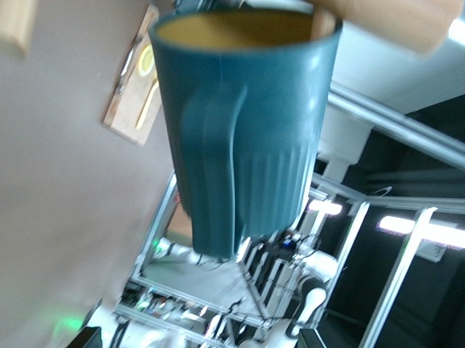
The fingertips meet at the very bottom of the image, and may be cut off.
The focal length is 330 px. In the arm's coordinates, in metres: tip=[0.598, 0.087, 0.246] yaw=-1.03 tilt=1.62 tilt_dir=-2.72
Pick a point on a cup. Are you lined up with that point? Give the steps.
Cup: at (243, 77)
Going straight down, the gripper lands: left of the picture
Error right in the picture ≈ 0.120 m
Error up in the picture ≈ -0.007 m
Picture right, in the arm's axes = (cos(yaw), sin(yaw)) = (cos(-1.03), sin(-1.03)) = (0.515, -0.857)
Picture up, in the arm's axes = (-sin(yaw), cos(yaw)) = (0.857, 0.515)
Move = error right · picture right + error up · picture up = 0.120 · (0.515, -0.857) + (-0.007) · (0.857, 0.515) = (0.056, -0.106) m
Goal = tip + move = (0.598, 0.087) + (0.056, -0.106) = (0.654, -0.019) m
Length of the move = √(0.056² + (-0.106)²) = 0.120 m
Lined up (within 0.02 m)? 0.120 ≥ 0.02, so no
